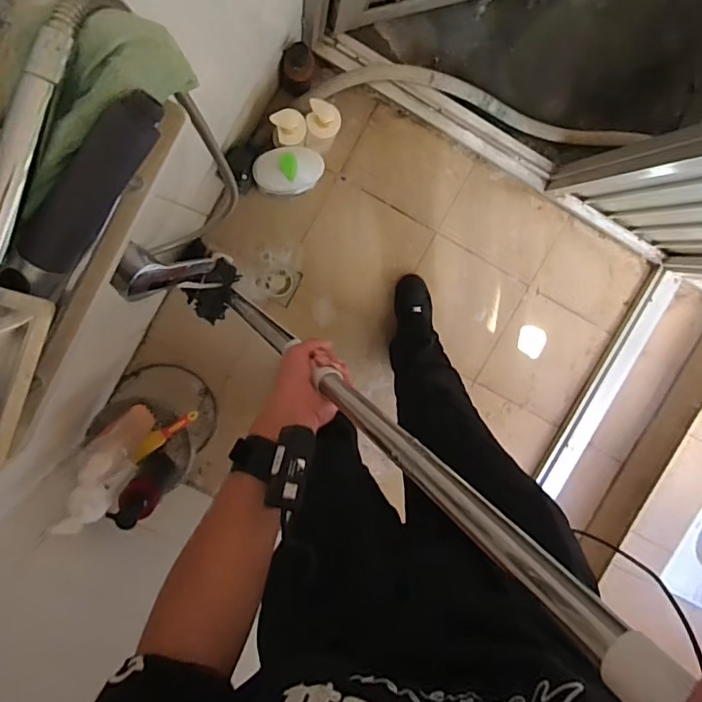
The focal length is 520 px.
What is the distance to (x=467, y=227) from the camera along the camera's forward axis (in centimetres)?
135.2

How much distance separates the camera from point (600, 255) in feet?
4.65

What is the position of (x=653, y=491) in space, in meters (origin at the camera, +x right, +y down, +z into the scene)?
(0.796, 0.363, 1.440)

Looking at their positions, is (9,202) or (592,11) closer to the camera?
(9,202)

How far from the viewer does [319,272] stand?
136.4cm

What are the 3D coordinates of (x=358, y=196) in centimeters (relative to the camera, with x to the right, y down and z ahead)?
(1.8, -40.2, 131.9)

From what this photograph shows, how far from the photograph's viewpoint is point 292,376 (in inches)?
21.33

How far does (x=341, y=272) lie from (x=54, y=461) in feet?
2.55

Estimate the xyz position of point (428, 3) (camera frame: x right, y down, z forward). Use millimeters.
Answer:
(186, -832, 1176)

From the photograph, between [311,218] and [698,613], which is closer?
[311,218]

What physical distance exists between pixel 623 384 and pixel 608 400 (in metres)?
0.06

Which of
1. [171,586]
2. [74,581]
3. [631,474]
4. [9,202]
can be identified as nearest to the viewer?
[9,202]

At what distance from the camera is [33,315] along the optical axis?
0.943ft

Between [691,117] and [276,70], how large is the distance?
1122mm

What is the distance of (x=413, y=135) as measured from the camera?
1.29 metres

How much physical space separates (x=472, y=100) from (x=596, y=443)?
3.265ft

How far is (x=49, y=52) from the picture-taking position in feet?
0.84

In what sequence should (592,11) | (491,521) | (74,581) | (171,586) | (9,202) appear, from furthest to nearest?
(592,11) > (74,581) > (171,586) > (491,521) > (9,202)

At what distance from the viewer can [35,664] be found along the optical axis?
2.189 feet

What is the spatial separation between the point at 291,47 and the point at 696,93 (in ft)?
3.65

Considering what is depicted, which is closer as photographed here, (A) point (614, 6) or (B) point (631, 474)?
(A) point (614, 6)

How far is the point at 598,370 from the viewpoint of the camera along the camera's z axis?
1495mm

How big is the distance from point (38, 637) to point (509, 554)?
2.137 feet
